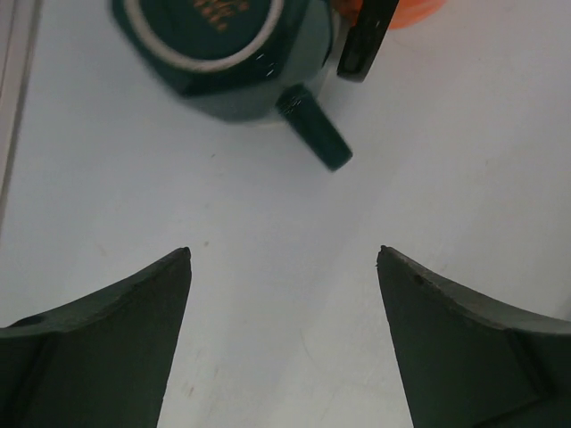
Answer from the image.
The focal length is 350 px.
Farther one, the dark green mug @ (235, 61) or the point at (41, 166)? The point at (41, 166).
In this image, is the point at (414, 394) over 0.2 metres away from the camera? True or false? False.
